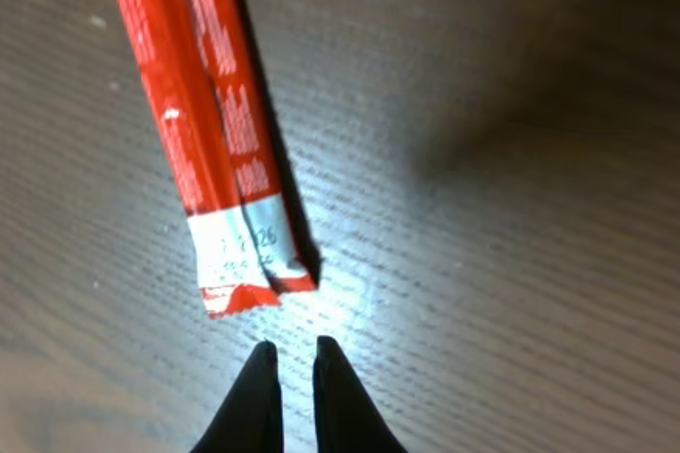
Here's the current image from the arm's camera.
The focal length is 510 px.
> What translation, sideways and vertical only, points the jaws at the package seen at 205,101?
Left by 2.0 centimetres, then up by 4.2 centimetres
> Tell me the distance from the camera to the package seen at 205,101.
12.4 centimetres
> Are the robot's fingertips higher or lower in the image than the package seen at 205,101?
Lower
